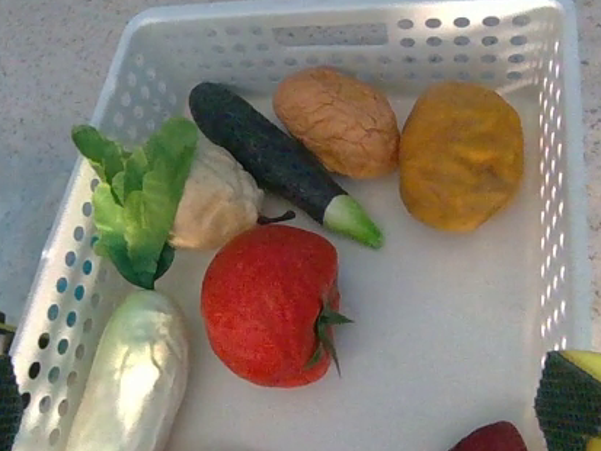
If you stood in front of the camera looking at it, would the white vegetable near (130,397) be on your left?
Answer: No
Turn the image a quarter turn counterclockwise. Which of the red tomato near (267,303) or the tan potato near (336,121) would then be further right?
Answer: The red tomato
Someone behind the camera has a finger on the white vegetable near (130,397). Should I tell them to slide it left or right to reach the dark cucumber near (275,160)?
Answer: Right
